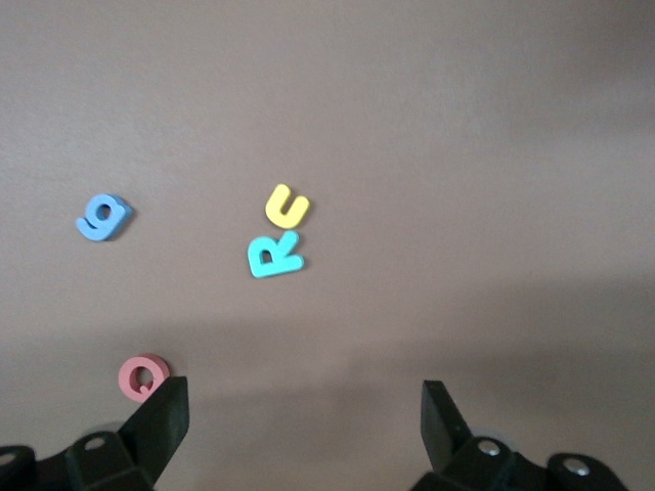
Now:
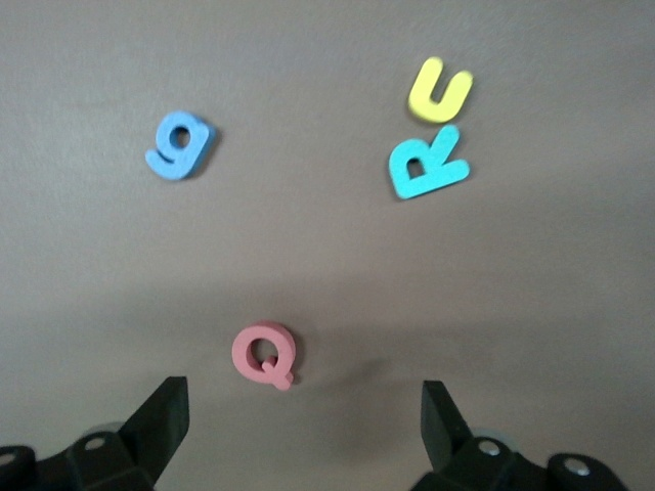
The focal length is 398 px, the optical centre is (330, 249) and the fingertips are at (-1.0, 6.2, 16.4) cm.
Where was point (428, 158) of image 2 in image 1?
[275, 251]
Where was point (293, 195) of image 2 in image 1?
[180, 264]
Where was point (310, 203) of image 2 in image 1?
[191, 271]
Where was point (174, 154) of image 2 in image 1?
[98, 223]
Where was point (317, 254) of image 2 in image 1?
[193, 308]
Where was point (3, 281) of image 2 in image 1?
out of view
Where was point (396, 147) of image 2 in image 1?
[253, 240]
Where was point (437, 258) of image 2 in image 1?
[279, 321]
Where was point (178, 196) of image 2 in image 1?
[97, 253]
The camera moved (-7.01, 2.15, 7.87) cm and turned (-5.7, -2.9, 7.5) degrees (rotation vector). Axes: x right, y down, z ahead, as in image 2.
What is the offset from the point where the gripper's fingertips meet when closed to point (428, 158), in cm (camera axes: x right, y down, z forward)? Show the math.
Same point in image 1: (275, 251)
Lens distortion: small
With the camera's turn undone = (275, 251) rotated by (5.7, 2.9, -7.5) degrees = (293, 217)
Shift in x = 293 - 428 = -135 px
Pixels from centre = 293 - 330 = -37 px
Depth = (focal length × move right - pixels from centre × move ahead) / shift = (398 × (-7.01) - (-37) × 7.87) / (-135) = (-2789.98 - (-291.19)) / (-135) = -2498.79 / (-135) = 18.5 cm
Right of the camera = (x - centre x) × depth / focal length = (428 - 330) × 18.5 / 398 = 4.6 cm
Down from the camera = (y - centre y) × depth / focal length = (158 - 249) × 18.5 / 398 = -4.2 cm
From the fingertips = (right, down, depth) - fingertips = (4.6, -4.2, 18.5) - (-1.0, 6.2, 16.4) = (5.6, -10.4, 2.1) cm
Between the fingers? no
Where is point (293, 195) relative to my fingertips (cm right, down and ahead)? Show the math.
Same point in image 1: (180, 264)
Lens distortion: small
With the camera's turn undone = (180, 264) rotated by (5.7, 2.9, -7.5) degrees = (203, 242)
Shift in x = 203 - 293 = -90 px
Pixels from centre = 203 - 330 = -127 px
Depth = (focal length × move right - pixels from centre × move ahead) / shift = (398 × (-7.01) - (-127) × 7.87) / (-90) = (-2789.98 - (-999.49)) / (-90) = -1790.49 / (-90) = 19.9 cm
Right of the camera = (x - centre x) × depth / focal length = (293 - 330) × 19.9 / 398 = -1.8 cm
Down from the camera = (y - centre y) × depth / focal length = (195 - 249) × 19.9 / 398 = -2.7 cm
From the fingertips = (right, down, depth) - fingertips = (-1.8, -2.7, 19.9) - (-1.0, 6.2, 16.4) = (-0.8, -8.9, 3.5) cm
Between the fingers? no
